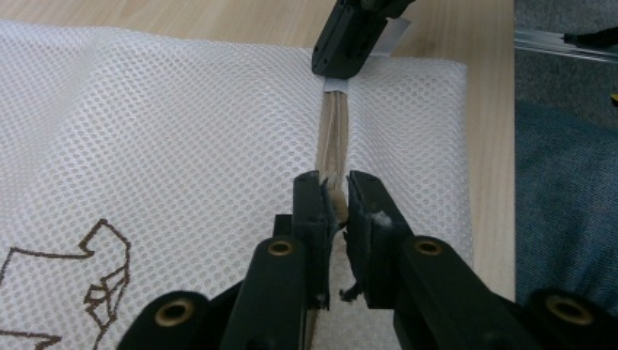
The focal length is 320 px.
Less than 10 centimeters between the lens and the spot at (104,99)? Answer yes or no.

no

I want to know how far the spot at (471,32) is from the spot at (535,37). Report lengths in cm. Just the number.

93.8

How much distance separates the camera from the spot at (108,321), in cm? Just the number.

13.4

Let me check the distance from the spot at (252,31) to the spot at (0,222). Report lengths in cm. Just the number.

17.5

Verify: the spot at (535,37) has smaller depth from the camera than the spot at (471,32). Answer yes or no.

no

